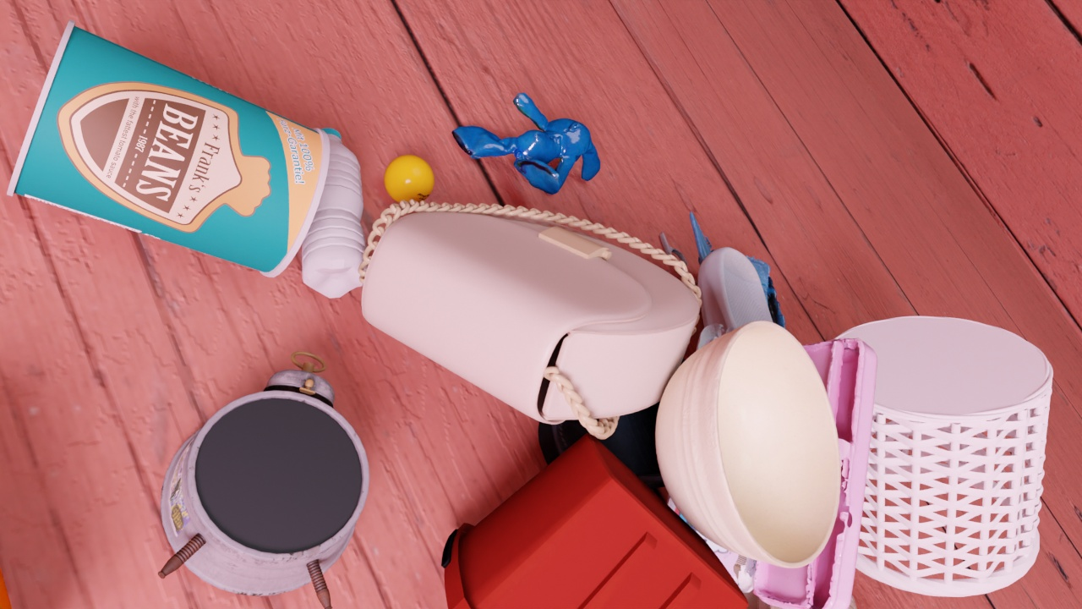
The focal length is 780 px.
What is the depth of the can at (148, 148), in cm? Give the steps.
Opposite edges: (34, 109), (316, 207)
Actual span ≈ 17.6 cm
Span in the image = √((316 - 34)² + (207 - 109)²) = 299 px
Depth = focal length × actual span / span in the image = 780 × 17.6 / 299 = 45.9 cm
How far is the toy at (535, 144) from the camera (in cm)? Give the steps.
Opposite edges: (452, 132), (600, 166)
Actual span ≈ 15.0 cm
Span in the image = √((600 - 452)² + (166 - 132)²) = 152 px
Depth = focal length × actual span / span in the image = 780 × 15.0 / 152 = 77.0 cm
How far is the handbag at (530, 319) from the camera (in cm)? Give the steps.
Opposite edges: (372, 224), (677, 367)
Actual span ≈ 23.8 cm
Span in the image = √((677 - 372)² + (367 - 224)²) = 337 px
Depth = focal length × actual span / span in the image = 780 × 23.8 / 337 = 55.1 cm
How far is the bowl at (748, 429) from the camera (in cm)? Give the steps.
Opposite edges: (757, 321), (757, 561)
Actual span ≈ 15.5 cm
Span in the image = 561 - 321 = 240 px
Depth = focal length × actual span / span in the image = 780 × 15.5 / 240 = 50.4 cm
